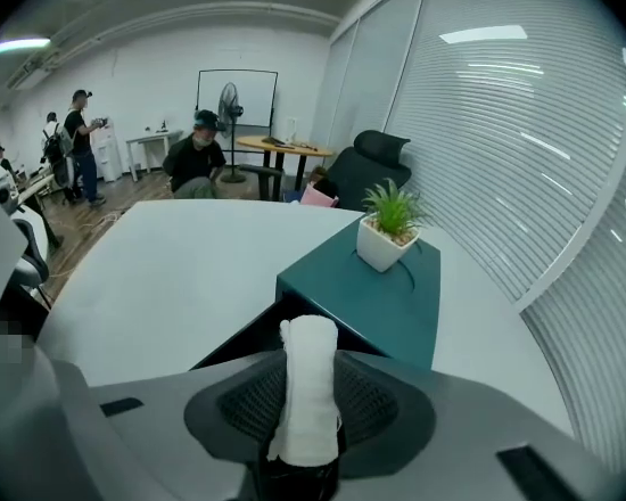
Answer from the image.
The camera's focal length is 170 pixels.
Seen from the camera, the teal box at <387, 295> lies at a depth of 6.3 inches.
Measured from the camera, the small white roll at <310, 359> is 3.7 inches away.
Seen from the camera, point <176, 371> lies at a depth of 4.6 inches.
